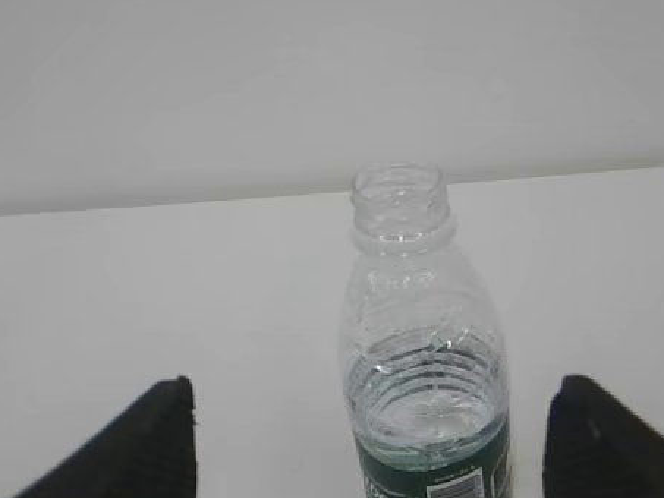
Question: how far from the bottle located at [427, 432] are the gripper tips right now
In millimeters, please.
Answer: approx 126 millimeters

